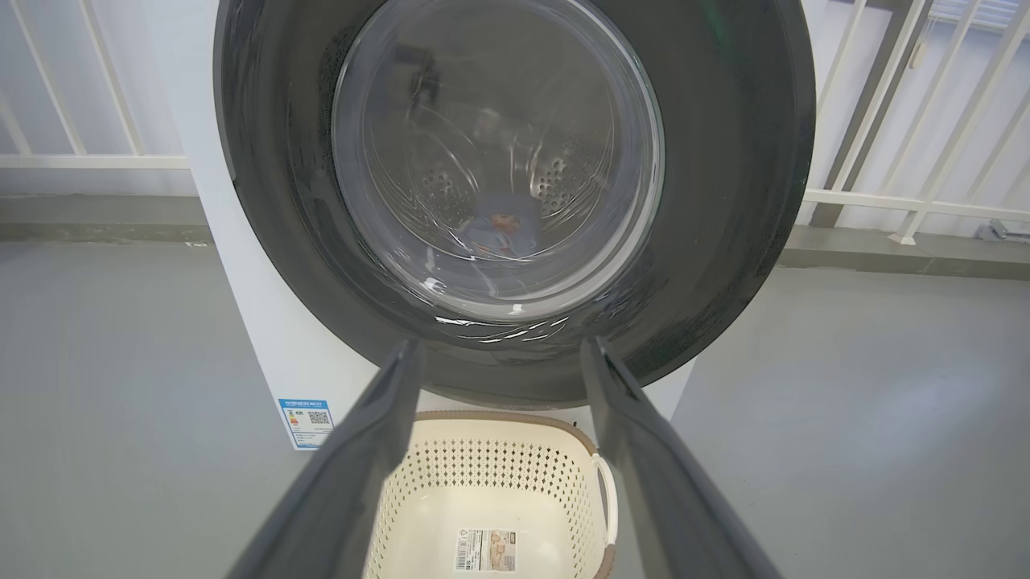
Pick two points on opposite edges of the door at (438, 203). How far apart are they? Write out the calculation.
True size ≈ 43.1 cm
Endpoints: (241, 203), (801, 203)
Apparent size = 801 - 241 = 560 px
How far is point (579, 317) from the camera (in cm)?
38.8
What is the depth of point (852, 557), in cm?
47.4
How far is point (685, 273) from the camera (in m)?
0.32
